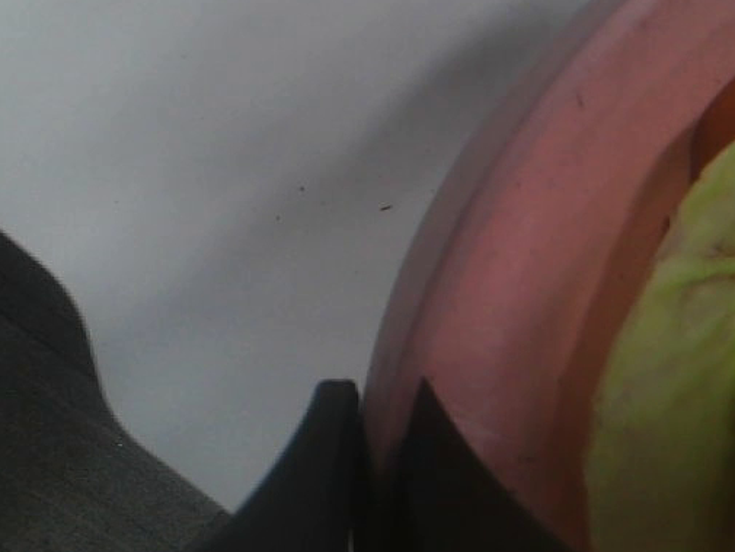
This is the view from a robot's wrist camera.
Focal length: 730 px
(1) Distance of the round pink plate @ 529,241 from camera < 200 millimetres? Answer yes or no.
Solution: Yes.
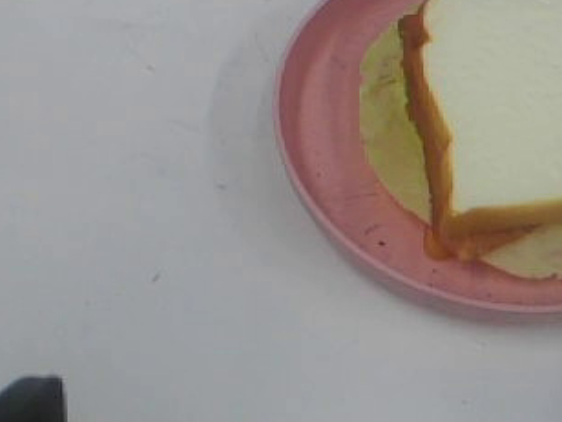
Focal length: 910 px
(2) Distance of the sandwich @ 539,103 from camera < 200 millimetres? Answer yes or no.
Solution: No.
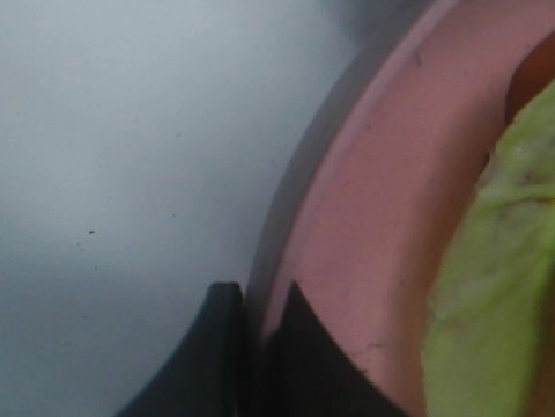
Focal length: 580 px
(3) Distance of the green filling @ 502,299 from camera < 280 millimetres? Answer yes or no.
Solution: Yes.
